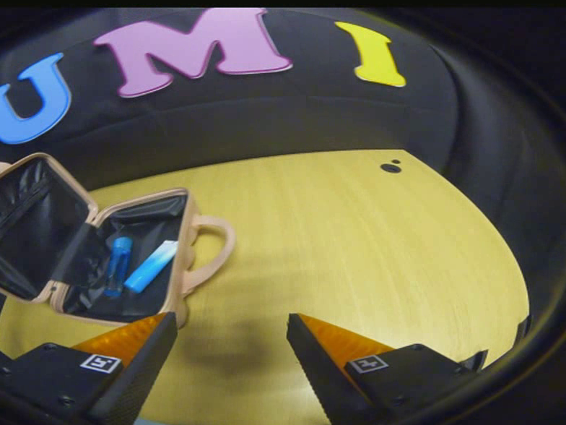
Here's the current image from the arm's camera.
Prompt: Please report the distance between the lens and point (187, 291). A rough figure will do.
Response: About 25 centimeters.

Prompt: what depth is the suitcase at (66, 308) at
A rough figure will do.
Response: About 18 centimeters.

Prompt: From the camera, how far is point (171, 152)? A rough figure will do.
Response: About 51 centimeters.

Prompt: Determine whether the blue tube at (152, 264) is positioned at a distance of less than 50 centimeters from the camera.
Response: Yes.

